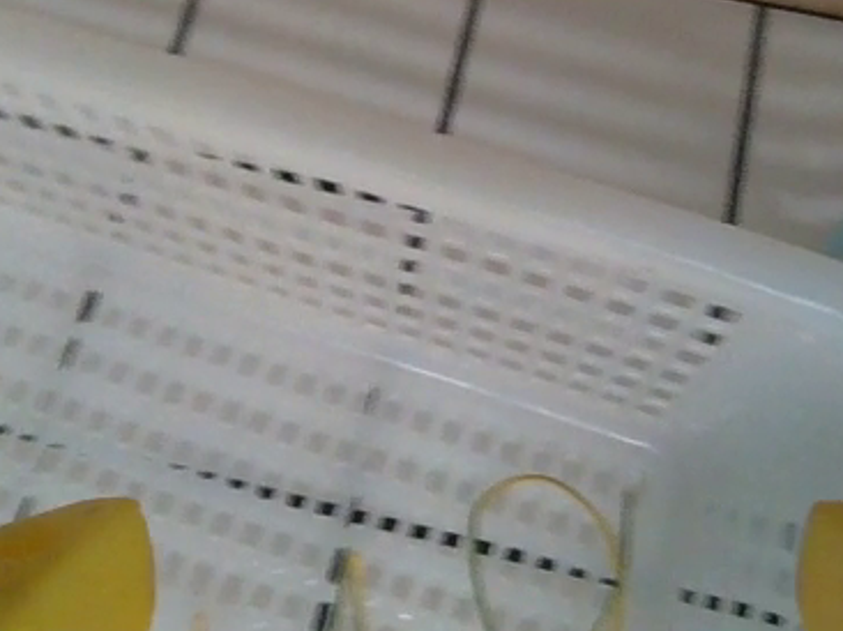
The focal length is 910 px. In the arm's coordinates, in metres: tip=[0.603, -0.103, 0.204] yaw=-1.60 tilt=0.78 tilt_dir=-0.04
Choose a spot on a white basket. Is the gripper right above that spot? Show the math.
White basket: at (832, 321)
Where the gripper would land: (457, 518)
Offset right in the picture ≈ 0.077 m
Offset up in the picture ≈ 0.040 m
Picture right, in the arm's axes = (cos(yaw), sin(yaw)) = (cos(-1.60), sin(-1.60)) = (-0.029, -1.000)
Picture up, in the arm's axes = (-sin(yaw), cos(yaw)) = (1.000, -0.029)
Move = offset right · picture right + offset up · picture up = 0.077 · (-0.029, -1.000) + 0.040 · (1.000, -0.029) = (0.038, -0.078) m
Target = tip + move = (0.603, -0.103) + (0.038, -0.078) = (0.641, -0.181) m
Distance to move = √(0.038² + (-0.078)²) = 0.087 m
Lined up (within 0.02 m)? 0.087 ≥ 0.02, so no
